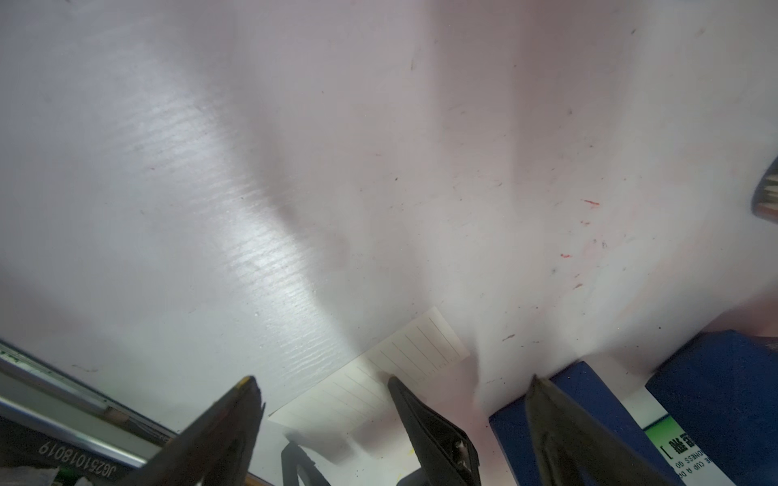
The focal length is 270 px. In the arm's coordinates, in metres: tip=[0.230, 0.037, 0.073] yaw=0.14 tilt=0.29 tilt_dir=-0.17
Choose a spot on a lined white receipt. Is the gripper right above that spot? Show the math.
Lined white receipt: pixel (349, 397)
Going straight down, the gripper lands at: (357, 274)
Gap right in the image ≈ -0.012 m
Gap up in the image ≈ -0.108 m
Image right, in the arm's axes = (cos(yaw), sin(yaw)) = (cos(0.14), sin(0.14)) = (0.990, 0.140)
Image up, in the arm's axes = (-sin(yaw), cos(yaw)) = (-0.140, 0.990)
Move = gap right × image right + gap up × image up = -0.012 × (0.990, 0.140) + (-0.108) × (-0.140, 0.990) = (0.003, -0.109) m
New position = tip + move = (0.230, 0.037) + (0.003, -0.109) = (0.233, -0.072) m
Length of the move = √(0.003² + (-0.109)²) = 0.109 m
Lined up (within 0.02 m)? 0.109 ≥ 0.02, so no
